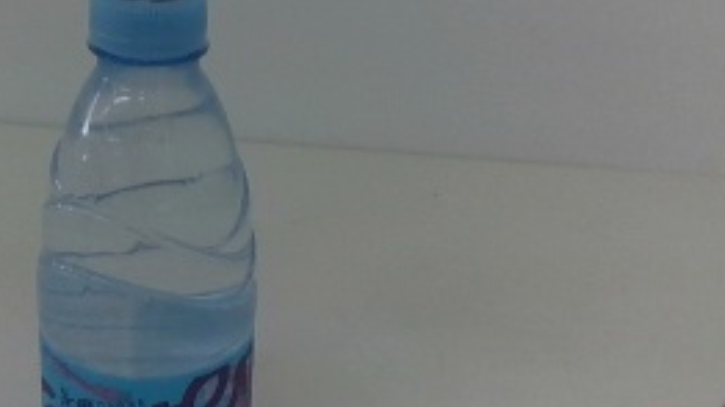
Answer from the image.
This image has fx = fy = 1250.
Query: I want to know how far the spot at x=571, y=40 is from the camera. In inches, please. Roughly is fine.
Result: About 25 in.
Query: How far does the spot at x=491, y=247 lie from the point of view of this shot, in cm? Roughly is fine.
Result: About 57 cm.
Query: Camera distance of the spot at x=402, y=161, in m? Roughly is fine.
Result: About 0.64 m.
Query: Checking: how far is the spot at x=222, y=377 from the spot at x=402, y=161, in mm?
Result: About 297 mm.
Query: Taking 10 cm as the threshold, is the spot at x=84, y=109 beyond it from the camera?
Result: Yes.
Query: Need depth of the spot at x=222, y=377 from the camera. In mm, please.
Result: About 361 mm.
